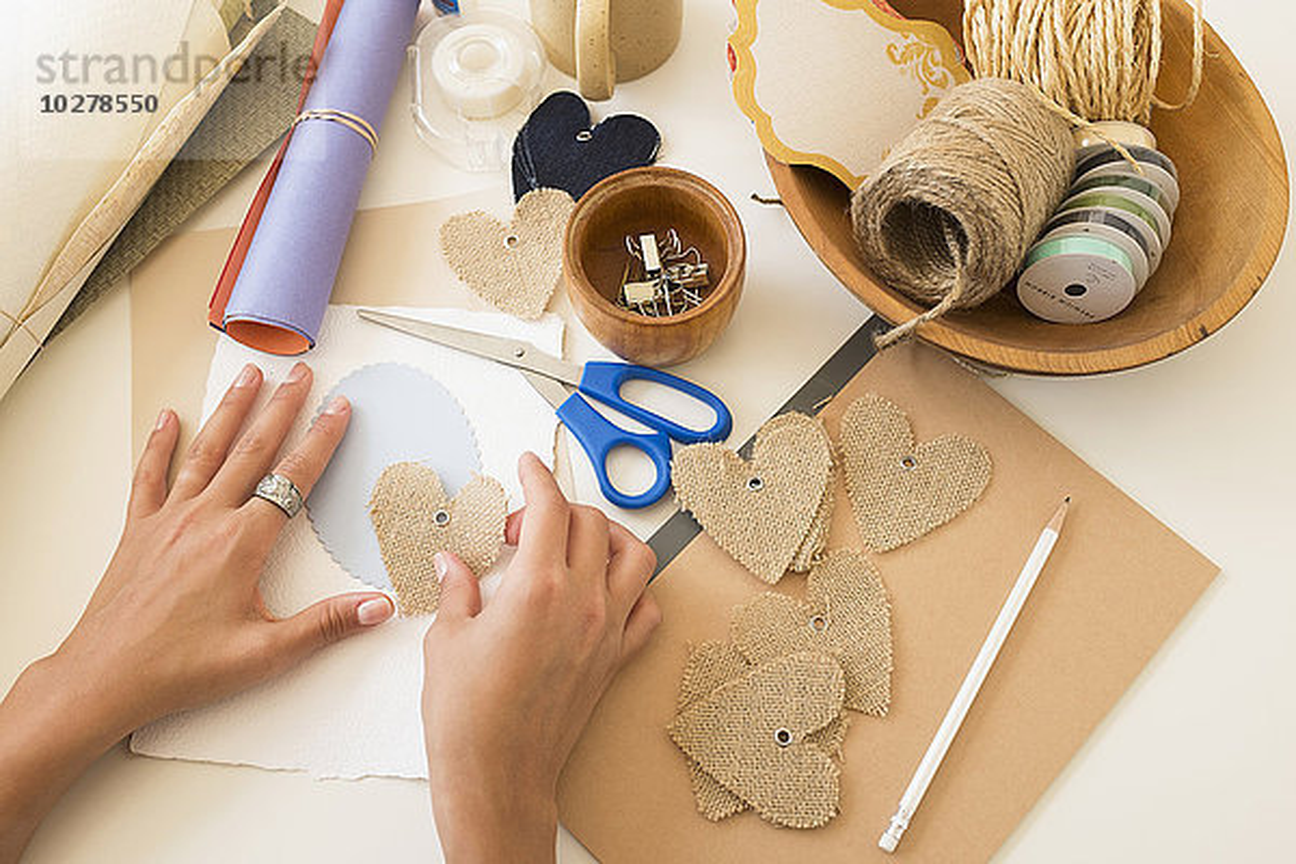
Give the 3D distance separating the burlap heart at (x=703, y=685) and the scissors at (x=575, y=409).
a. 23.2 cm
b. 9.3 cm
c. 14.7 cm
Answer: c
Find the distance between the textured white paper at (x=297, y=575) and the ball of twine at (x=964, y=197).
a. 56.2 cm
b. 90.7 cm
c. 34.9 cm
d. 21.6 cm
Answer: c
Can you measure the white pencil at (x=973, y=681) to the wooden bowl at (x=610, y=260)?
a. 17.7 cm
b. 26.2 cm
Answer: b
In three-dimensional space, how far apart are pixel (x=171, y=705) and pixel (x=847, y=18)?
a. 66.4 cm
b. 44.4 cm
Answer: b
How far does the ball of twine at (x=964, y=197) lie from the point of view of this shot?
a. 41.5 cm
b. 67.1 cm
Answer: b
